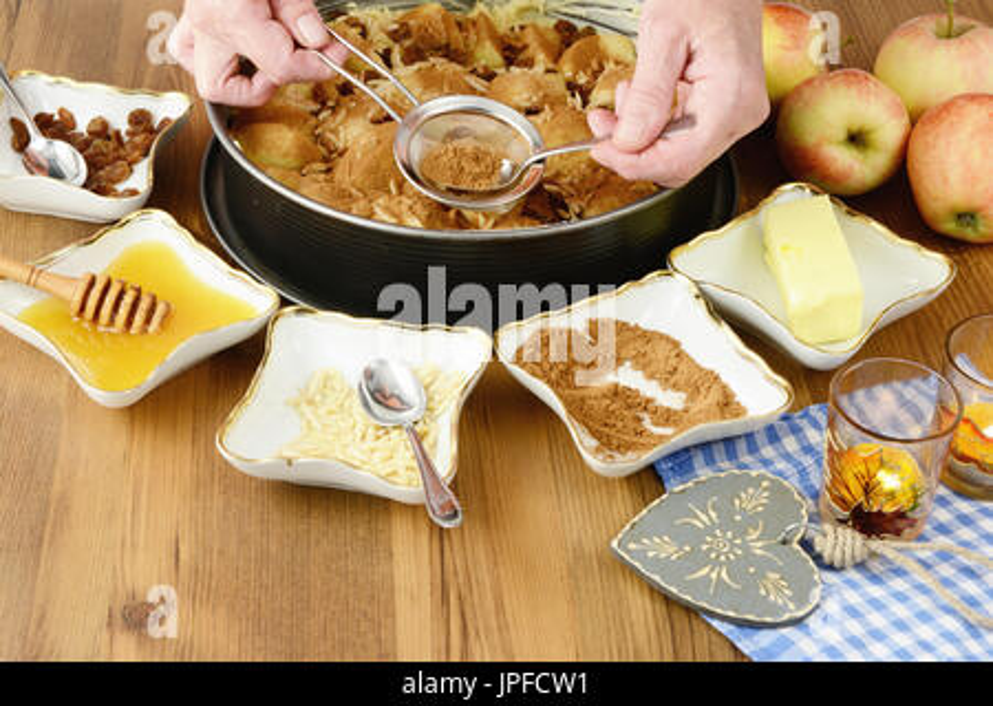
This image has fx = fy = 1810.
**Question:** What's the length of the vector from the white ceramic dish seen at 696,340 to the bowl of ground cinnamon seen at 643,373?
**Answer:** 32 mm

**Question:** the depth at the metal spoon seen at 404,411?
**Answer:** 850 mm

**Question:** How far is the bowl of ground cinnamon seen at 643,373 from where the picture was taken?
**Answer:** 887 mm

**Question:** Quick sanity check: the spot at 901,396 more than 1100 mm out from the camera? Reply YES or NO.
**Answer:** NO

